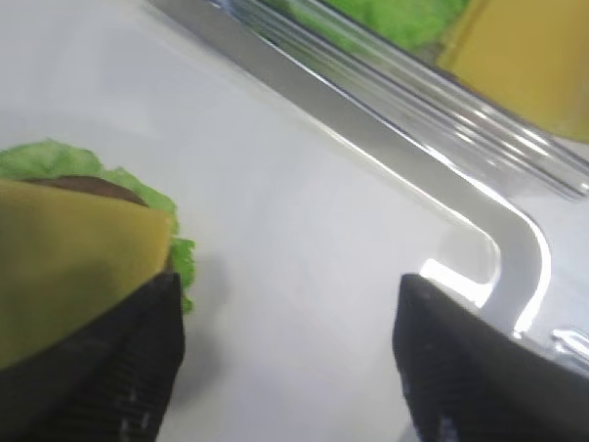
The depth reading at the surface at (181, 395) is 9 inches.
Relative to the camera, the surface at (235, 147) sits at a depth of 9 inches.
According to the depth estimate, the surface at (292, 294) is 9 inches from the camera.
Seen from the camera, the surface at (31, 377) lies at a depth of 3 inches.
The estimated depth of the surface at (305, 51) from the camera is 8 inches.
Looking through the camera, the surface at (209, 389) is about 9 inches away.
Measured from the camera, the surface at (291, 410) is 9 inches away.
